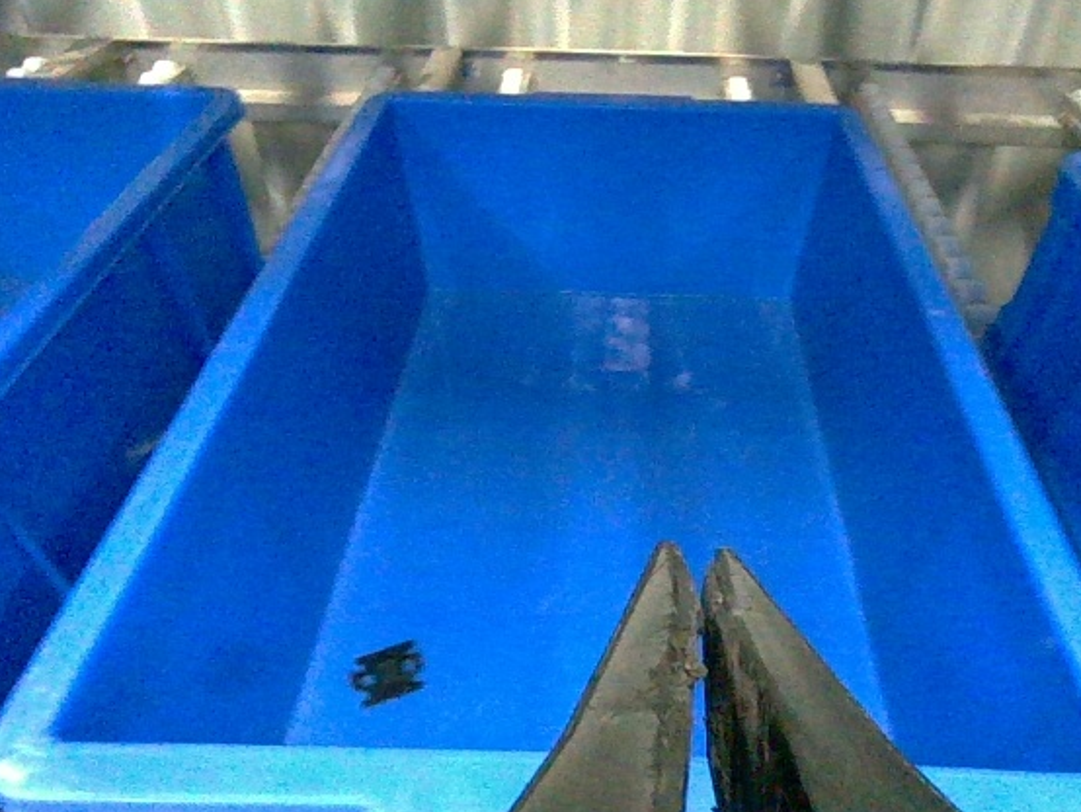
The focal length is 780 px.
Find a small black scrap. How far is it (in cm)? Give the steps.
Pixel: (389, 670)
Endpoints: (352, 686), (425, 662)
Apparent size = √((425 - 352)² + (686 - 662)²) = 77 px
Real size ≈ 3.8 cm
Depth = focal length · real size / apparent size = 780 · 3.8 / 77 = 38.5 cm
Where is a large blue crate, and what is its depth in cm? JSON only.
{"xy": [494, 682], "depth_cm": 40.6}
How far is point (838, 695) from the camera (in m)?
0.07
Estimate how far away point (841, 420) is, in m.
0.53
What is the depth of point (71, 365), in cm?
38.2
